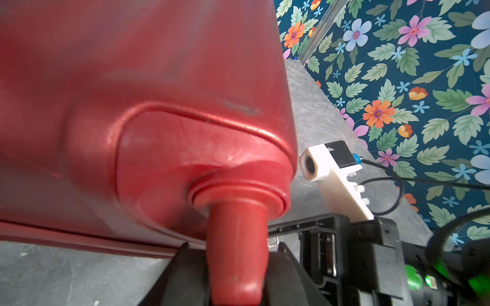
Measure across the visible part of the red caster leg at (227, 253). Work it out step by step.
Physical size ≈ 2.2 cm
Edge pixels: (206, 253), (268, 253)
Apparent size = 268 - 206 = 62 px
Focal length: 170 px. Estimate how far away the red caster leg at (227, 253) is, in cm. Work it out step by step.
Depth = focal length * physical size / apparent size = 170 * 2.2 / 62 = 6.0 cm
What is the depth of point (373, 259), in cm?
10.8
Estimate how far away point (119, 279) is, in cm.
22.2
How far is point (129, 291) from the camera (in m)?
0.219
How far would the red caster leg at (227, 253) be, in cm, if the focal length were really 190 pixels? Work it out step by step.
Depth = focal length * physical size / apparent size = 190 * 2.2 / 62 = 6.7 cm
